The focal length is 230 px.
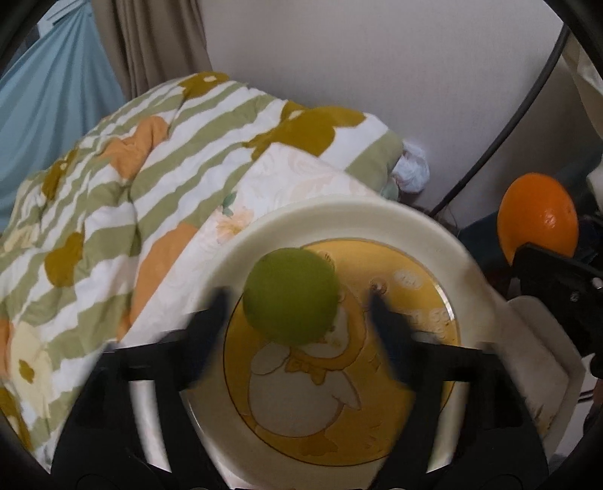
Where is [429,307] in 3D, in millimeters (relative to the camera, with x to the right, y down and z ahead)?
(91, 55, 141)

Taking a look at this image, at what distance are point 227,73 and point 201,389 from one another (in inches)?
44.68

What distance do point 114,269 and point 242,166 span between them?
0.287 metres

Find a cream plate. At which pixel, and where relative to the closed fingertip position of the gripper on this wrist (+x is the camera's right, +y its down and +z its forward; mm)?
(332,211), offset (21, -47, 18)

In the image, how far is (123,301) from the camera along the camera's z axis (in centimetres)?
28.6

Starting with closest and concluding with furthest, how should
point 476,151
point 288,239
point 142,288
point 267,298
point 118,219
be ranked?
point 267,298 → point 288,239 → point 142,288 → point 118,219 → point 476,151

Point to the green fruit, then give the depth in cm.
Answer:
(290, 296), 10.2 cm

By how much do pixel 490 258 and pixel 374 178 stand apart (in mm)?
294

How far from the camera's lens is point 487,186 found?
1.607 ft

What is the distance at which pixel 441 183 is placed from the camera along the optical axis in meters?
0.608

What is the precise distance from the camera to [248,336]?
13.1cm

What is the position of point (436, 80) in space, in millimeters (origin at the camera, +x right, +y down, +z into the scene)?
(328, -361, 400)

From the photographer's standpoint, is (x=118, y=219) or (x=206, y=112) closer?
(x=118, y=219)

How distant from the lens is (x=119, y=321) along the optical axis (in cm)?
26.4

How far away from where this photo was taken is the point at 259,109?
0.548 meters

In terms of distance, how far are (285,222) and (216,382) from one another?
4.27 inches

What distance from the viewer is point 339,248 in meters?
0.161

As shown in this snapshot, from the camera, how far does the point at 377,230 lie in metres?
0.156

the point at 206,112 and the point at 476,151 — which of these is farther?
the point at 206,112
